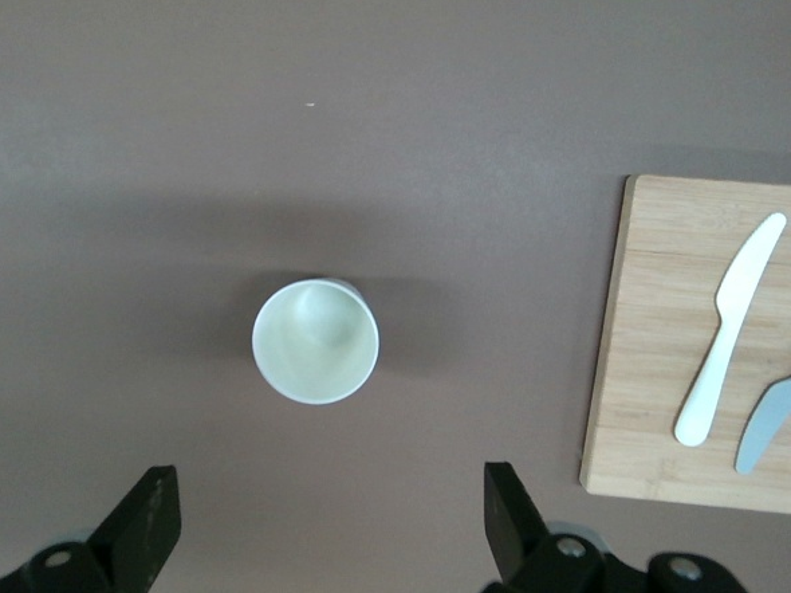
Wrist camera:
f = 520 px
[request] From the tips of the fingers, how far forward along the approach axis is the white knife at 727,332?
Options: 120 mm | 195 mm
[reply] 195 mm
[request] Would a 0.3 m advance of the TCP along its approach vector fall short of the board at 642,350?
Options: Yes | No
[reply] No
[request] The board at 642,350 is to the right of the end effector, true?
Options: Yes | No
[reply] Yes
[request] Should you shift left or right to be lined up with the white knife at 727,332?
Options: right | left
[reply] right
